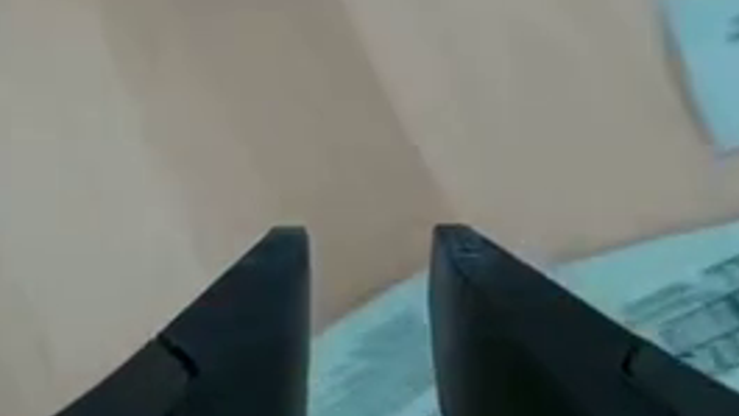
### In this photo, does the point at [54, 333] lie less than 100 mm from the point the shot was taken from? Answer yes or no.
no

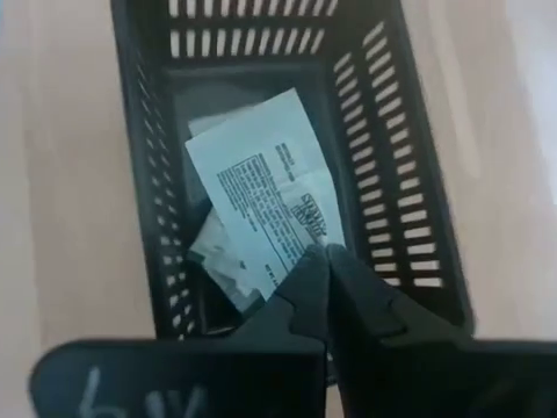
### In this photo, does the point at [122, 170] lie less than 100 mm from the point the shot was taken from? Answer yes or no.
no

